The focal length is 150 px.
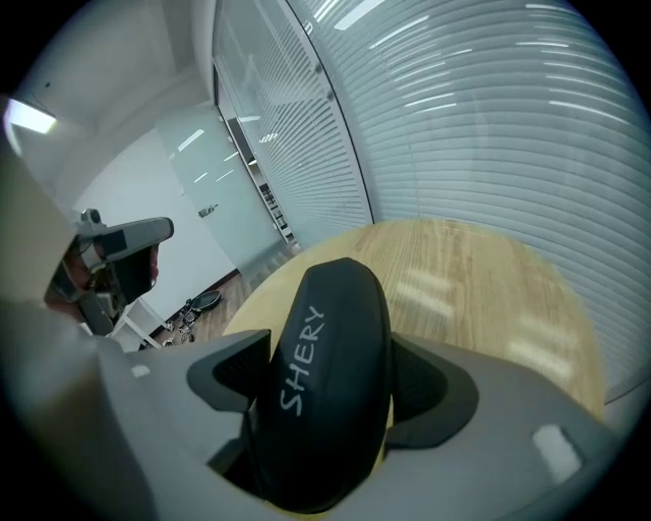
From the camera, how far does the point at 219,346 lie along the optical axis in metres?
0.068

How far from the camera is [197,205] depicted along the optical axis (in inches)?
58.90

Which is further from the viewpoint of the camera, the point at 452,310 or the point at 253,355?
the point at 452,310

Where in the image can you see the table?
[478, 275]

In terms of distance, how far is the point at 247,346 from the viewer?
76 millimetres

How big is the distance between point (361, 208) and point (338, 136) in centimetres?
24.1

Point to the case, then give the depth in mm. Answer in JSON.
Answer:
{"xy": [329, 375], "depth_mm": 71}

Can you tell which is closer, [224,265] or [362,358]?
[362,358]

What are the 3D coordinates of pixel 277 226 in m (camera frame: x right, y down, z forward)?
(-0.741, -0.476, 2.215)

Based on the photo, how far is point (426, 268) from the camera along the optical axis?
0.224 m

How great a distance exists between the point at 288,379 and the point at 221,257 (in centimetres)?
268.7

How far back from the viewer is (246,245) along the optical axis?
203.9cm

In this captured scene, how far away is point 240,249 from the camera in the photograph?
2.007 metres

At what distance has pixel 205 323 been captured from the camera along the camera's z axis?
170.1cm

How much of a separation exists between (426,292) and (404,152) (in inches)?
11.60

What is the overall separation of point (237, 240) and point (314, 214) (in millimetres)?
1610

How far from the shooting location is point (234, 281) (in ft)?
7.564

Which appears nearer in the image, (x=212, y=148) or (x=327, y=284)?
(x=327, y=284)

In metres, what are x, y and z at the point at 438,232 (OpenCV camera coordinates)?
(0.235, -0.054, 0.277)
